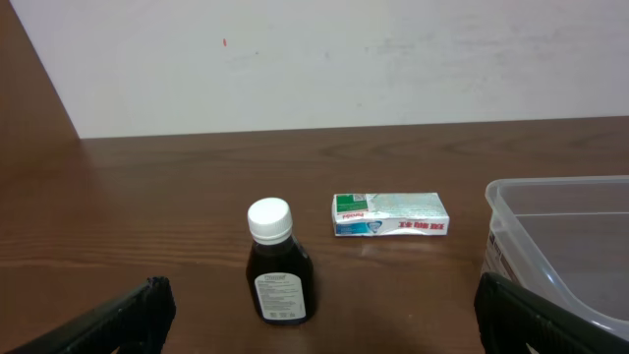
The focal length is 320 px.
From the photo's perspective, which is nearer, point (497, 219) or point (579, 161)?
point (497, 219)

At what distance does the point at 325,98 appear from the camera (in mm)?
576

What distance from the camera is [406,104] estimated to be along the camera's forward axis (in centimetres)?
57.2

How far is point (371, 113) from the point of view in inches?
23.02

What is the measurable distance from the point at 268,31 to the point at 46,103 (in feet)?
1.441

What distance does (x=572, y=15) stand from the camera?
48.2 centimetres

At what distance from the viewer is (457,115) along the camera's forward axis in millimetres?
577

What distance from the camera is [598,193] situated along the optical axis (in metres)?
0.250

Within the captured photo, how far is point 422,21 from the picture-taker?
49.7 centimetres

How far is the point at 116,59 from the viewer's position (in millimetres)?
561

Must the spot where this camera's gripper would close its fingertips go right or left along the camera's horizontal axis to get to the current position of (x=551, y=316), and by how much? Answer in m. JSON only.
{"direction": "right", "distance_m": 0.050}

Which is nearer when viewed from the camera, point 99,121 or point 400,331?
point 400,331

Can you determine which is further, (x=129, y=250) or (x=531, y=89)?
(x=531, y=89)

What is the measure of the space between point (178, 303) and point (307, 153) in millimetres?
300

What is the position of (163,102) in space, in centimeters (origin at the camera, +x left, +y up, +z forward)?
(29.0, 14.1, 60.0)

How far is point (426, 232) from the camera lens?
33.9 cm

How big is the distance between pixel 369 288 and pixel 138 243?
0.880 ft

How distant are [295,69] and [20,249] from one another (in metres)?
0.452

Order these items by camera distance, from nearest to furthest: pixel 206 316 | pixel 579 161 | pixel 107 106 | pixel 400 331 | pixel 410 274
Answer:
1. pixel 400 331
2. pixel 206 316
3. pixel 410 274
4. pixel 579 161
5. pixel 107 106

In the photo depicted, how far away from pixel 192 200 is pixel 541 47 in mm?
587

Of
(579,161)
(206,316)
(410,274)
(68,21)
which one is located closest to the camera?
(206,316)

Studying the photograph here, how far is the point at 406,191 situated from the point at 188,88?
429 millimetres

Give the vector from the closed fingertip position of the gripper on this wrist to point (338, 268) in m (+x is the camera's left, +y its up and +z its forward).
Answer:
(-0.022, -0.057, 0.220)

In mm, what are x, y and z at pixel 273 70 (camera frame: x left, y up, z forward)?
(75, 186, 553)

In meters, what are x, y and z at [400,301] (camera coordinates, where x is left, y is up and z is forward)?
(-0.073, -0.109, 0.279)

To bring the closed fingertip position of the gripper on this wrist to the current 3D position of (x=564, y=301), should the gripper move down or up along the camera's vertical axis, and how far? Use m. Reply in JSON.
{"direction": "down", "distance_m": 0.027}

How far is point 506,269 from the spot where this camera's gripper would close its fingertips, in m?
0.191
